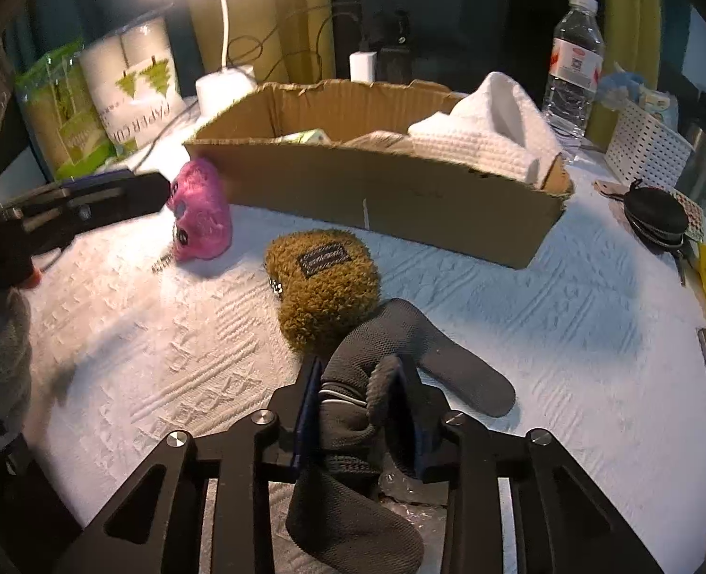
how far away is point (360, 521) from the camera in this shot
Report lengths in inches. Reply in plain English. Point (360, 521) sits about 2.8 in away.
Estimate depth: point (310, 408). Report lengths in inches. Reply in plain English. 3.5 in.
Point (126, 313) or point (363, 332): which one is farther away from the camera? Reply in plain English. Looks like point (126, 313).
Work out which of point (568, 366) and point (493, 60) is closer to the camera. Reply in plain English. Closer: point (568, 366)
